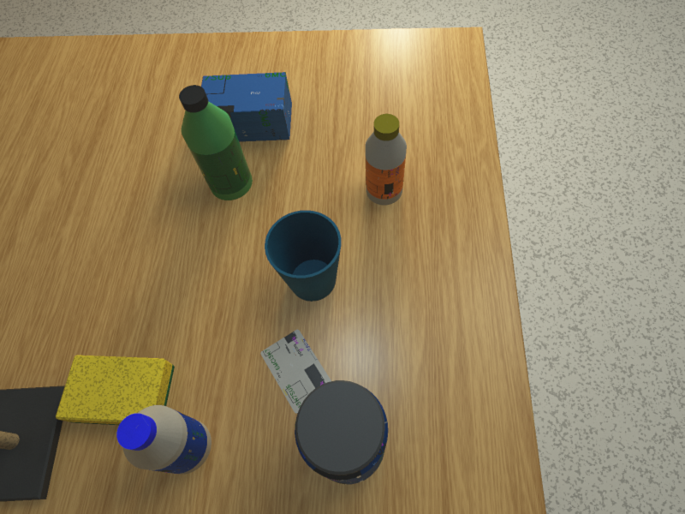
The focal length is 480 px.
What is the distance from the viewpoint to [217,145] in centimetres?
58.4

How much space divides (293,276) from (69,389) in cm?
28.7

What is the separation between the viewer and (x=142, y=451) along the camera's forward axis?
428 millimetres

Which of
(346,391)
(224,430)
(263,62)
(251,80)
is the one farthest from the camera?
(263,62)

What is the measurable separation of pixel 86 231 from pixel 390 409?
1.580 ft

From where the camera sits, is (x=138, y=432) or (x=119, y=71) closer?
(x=138, y=432)

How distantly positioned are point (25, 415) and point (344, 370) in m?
0.368

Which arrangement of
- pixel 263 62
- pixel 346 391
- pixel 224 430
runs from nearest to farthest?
pixel 346 391 < pixel 224 430 < pixel 263 62

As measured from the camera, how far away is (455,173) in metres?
0.682

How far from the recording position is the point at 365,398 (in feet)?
1.330

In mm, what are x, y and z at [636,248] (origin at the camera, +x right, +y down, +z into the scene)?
(822, -23, 1340)

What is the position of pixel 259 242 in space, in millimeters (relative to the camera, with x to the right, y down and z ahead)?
(-112, -20, 650)

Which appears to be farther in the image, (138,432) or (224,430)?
(224,430)

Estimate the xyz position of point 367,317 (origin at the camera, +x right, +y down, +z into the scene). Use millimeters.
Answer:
(31, 75, 592)

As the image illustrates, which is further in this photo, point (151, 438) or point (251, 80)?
point (251, 80)

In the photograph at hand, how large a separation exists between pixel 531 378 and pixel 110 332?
98.9cm

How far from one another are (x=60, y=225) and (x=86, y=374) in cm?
24.8

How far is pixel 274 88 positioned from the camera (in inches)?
27.17

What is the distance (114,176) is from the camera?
715 millimetres

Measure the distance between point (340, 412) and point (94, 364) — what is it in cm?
32.1

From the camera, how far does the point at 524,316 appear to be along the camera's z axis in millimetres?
1270

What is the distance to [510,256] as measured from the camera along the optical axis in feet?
2.029

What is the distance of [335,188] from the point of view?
68.2 cm
